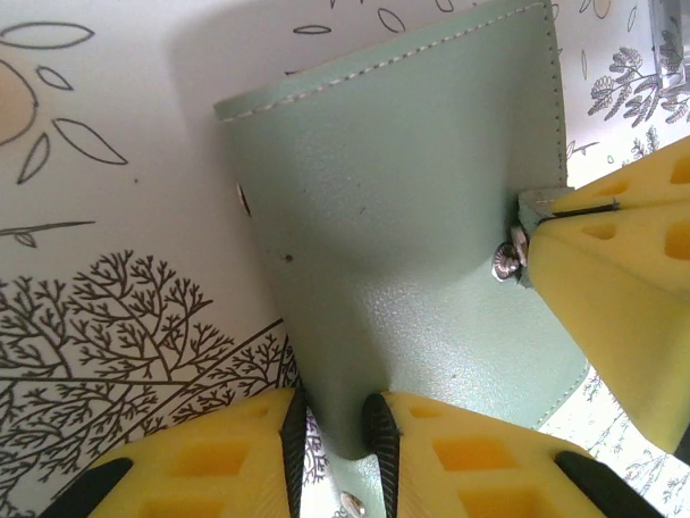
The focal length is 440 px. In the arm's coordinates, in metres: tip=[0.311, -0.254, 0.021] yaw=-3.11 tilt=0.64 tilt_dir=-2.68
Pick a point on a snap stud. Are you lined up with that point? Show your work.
Snap stud: pixel (511, 257)
Spot straight below the gripper: (342, 407)
Gap right in the image ≈ 0.046 m
Gap up in the image ≈ 0.028 m
Image right, in the arm's axes = (cos(yaw), sin(yaw)) = (cos(-3.11), sin(-3.11)) = (-1.000, -0.032)
Image up, in the arm's axes = (-sin(yaw), cos(yaw)) = (0.032, -1.000)
Move = gap right × image right + gap up × image up = 0.046 × (-1.000, -0.032) + 0.028 × (0.032, -1.000) = (-0.045, -0.029) m
Target = tip + move = (0.311, -0.254) + (-0.045, -0.029) = (0.266, -0.283) m
Length of the move = √((-0.045)² + (-0.029)²) = 0.054 m
Lined up (within 0.02 m)? 0.054 ≥ 0.02, so no
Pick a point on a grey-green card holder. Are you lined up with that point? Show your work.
Grey-green card holder: pixel (400, 200)
Spot straight below the gripper: (342, 407)
Gap right in the image ≈ 0.012 m
Gap up in the image ≈ 0.044 m
Image right, in the arm's axes = (cos(yaw), sin(yaw)) = (cos(-3.11), sin(-3.11)) = (-1.000, -0.032)
Image up, in the arm's axes = (-sin(yaw), cos(yaw)) = (0.032, -1.000)
Move = gap right × image right + gap up × image up = 0.012 × (-1.000, -0.032) + 0.044 × (0.032, -1.000) = (-0.011, -0.044) m
Target = tip + move = (0.311, -0.254) + (-0.011, -0.044) = (0.300, -0.298) m
Length of the move = √((-0.011)² + (-0.044)²) = 0.045 m
Lined up (within 0.02 m)? 0.045 ≥ 0.02, so no
